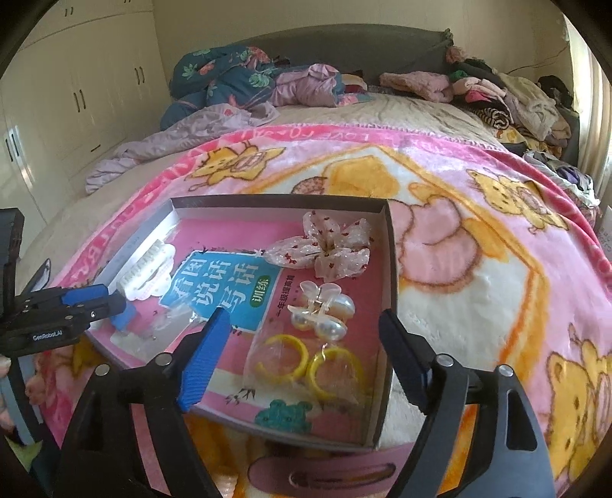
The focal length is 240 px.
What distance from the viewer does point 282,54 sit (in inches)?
56.34

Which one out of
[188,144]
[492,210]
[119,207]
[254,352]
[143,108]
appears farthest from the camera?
[143,108]

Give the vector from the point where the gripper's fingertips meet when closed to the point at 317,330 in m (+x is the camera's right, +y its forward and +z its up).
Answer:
(0.008, 0.027, -0.018)

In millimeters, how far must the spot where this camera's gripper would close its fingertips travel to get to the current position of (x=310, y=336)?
37

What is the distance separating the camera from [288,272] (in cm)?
22.0

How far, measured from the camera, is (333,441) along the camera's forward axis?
4.44 inches

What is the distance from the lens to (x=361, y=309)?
0.18 meters

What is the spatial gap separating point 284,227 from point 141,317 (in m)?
0.19

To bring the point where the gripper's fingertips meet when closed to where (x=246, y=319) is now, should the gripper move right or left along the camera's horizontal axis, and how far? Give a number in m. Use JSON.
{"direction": "left", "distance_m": 0.050}

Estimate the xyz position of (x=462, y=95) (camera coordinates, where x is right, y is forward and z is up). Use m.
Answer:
(1.001, 0.983, 0.986)

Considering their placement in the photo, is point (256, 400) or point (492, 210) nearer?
point (256, 400)

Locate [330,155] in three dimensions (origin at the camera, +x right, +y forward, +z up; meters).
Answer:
(0.051, 0.430, 0.187)

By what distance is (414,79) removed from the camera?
3.408 ft

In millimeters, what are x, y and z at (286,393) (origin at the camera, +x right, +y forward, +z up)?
(-12, 141, -98)

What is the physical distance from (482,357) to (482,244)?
0.478 ft

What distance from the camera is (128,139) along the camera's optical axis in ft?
5.58

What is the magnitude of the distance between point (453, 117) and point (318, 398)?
1.15 metres

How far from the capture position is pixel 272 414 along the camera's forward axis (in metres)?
0.13

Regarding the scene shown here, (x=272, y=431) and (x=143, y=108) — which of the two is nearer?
(x=272, y=431)

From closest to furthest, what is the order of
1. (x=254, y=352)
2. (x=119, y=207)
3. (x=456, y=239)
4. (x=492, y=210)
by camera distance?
1. (x=254, y=352)
2. (x=456, y=239)
3. (x=492, y=210)
4. (x=119, y=207)

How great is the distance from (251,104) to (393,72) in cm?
113.9

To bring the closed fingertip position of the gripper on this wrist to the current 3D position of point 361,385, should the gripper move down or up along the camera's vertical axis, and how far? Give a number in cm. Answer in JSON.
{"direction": "down", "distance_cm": 5.4}

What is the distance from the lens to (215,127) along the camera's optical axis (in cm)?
72.1

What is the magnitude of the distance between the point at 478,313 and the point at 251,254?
0.765ft

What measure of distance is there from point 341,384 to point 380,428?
0.05 metres

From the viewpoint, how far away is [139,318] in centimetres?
19.7

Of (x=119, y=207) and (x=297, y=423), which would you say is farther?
(x=119, y=207)
